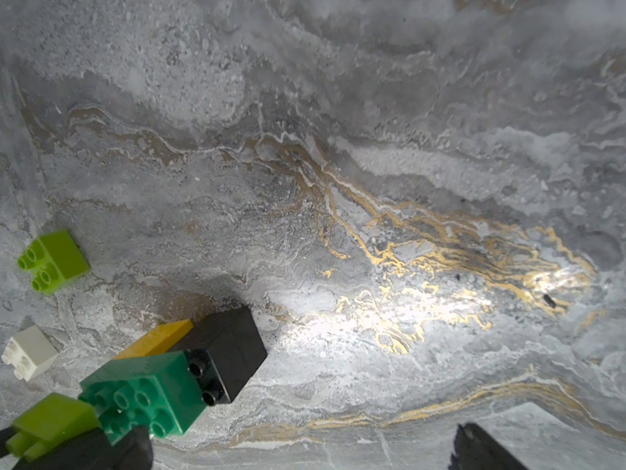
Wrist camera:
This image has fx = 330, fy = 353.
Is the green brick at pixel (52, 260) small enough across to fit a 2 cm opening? No.
